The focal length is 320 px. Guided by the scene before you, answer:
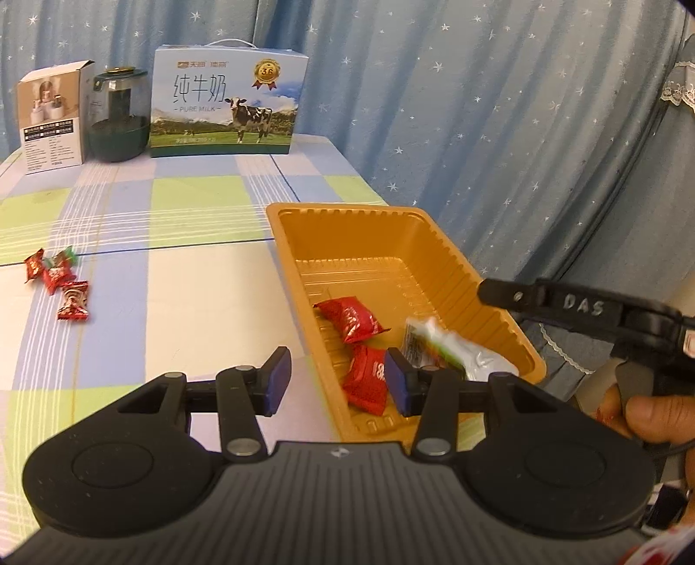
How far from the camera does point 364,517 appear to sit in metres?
0.042

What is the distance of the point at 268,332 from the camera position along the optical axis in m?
0.301

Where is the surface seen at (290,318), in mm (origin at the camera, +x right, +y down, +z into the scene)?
(-49, 43, 321)

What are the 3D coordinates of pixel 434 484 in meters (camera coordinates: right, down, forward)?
(0.017, 0.038, 0.049)

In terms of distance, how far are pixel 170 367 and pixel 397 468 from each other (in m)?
0.250

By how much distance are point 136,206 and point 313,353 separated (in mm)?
342

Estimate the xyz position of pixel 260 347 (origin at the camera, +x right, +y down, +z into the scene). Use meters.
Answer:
(-0.072, 0.066, 0.286)

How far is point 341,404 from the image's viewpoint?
196mm

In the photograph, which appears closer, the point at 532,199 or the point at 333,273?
the point at 333,273

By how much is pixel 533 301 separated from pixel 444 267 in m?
0.225

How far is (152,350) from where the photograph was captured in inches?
9.84

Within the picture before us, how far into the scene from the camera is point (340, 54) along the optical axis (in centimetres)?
65.0

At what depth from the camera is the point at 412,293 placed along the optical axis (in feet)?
1.291

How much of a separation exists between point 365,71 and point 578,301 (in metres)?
0.753

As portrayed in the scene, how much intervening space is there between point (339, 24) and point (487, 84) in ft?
1.446

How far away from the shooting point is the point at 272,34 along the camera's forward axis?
59.3cm

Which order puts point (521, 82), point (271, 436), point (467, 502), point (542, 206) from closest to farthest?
point (467, 502) < point (271, 436) < point (521, 82) < point (542, 206)

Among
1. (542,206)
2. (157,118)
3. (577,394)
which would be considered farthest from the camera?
(577,394)

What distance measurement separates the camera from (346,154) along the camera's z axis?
0.820m

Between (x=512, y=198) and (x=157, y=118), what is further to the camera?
(x=512, y=198)

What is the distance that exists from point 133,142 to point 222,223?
271mm

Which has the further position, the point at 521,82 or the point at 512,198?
the point at 512,198

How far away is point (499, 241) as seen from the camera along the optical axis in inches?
40.82
